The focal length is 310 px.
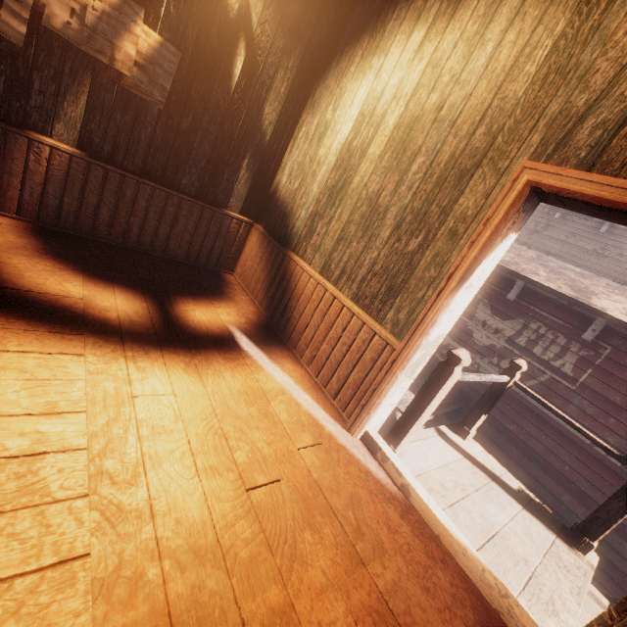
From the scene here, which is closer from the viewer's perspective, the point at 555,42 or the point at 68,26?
the point at 555,42

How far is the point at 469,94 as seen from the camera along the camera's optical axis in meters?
2.40

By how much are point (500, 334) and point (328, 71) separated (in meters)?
6.34

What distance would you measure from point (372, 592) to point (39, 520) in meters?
1.53

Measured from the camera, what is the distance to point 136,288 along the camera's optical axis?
3078 millimetres

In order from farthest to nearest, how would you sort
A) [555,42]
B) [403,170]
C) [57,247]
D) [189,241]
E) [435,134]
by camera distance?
[189,241]
[57,247]
[403,170]
[435,134]
[555,42]

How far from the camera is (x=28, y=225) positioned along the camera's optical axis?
316 cm

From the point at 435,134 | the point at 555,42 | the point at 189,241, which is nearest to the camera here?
the point at 555,42

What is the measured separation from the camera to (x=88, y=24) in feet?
8.95

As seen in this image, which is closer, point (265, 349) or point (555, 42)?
point (555, 42)

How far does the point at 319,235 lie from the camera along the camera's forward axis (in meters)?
3.45

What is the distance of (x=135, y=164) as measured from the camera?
3439mm

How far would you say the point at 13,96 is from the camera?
8.98 feet

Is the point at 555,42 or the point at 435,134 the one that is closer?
the point at 555,42

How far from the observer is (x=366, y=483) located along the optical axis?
2.22 m

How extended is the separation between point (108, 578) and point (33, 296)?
80.3 inches

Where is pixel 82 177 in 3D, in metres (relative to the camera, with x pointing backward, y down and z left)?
(-3.24, -1.40, 2.38)

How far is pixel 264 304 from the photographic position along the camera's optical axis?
13.1ft

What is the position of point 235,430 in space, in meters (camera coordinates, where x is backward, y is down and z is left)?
(-2.08, 0.78, 0.52)

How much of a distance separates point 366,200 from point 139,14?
267 cm

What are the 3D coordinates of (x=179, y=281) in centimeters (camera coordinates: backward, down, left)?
(-367, -37, 157)

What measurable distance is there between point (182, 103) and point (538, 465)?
336 inches

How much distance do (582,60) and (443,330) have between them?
185 cm
